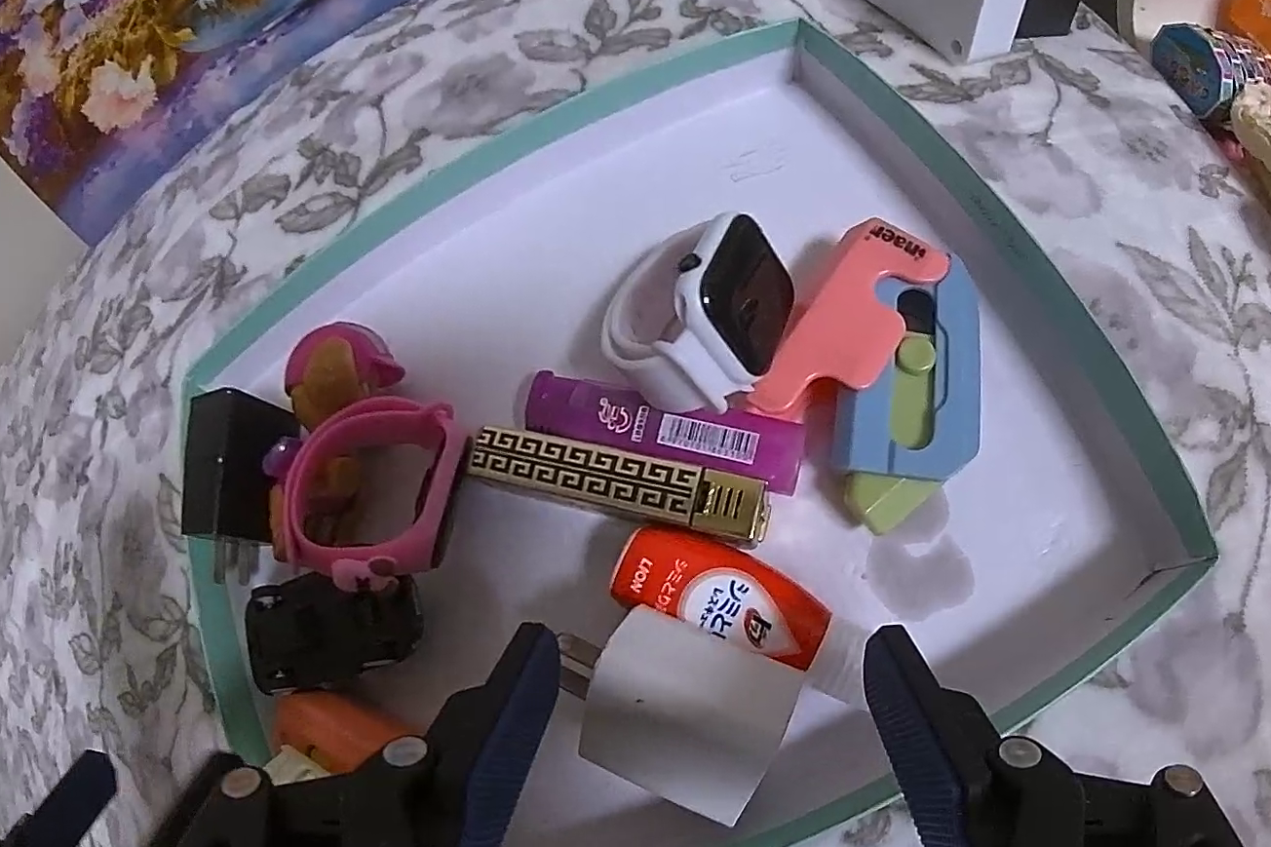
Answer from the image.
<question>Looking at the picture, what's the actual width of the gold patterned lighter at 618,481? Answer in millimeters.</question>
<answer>approx. 16 mm</answer>
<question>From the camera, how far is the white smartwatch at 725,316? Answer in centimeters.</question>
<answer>approx. 13.1 cm</answer>
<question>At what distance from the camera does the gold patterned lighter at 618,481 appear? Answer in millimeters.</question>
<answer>approx. 146 mm</answer>
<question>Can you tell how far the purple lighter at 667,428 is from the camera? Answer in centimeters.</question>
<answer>approx. 15.7 cm</answer>
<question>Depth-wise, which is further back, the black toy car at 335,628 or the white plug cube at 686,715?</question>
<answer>the black toy car</answer>
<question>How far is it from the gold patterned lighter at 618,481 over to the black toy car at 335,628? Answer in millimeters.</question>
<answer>approx. 95 mm</answer>
